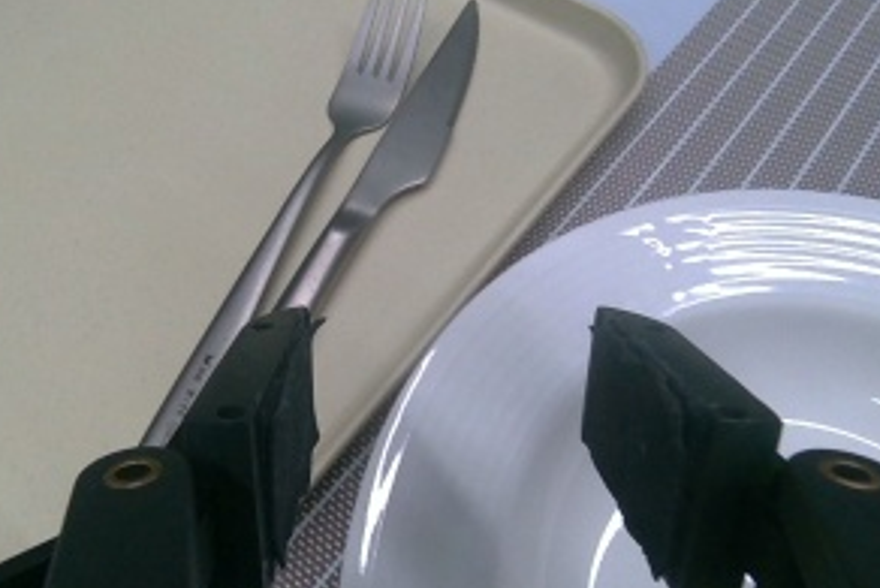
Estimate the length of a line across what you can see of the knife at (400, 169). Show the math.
Actual size: about 1.8 cm
Opposite edges: (376, 154), (422, 183)
Size in the image = sqrt((422 - 376)^2 + (183 - 154)^2) = 54 px
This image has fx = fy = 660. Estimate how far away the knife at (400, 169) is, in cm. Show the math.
Distance = focal length * actual size / size in the image = 660 * 1.8 / 54 = 22.0 cm
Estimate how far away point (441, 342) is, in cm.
14.6
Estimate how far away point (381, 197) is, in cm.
20.4
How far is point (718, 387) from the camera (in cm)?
7.5
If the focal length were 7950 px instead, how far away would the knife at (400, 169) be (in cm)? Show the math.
Distance = focal length * actual size / size in the image = 7950 * 1.8 / 54 = 265.0 cm
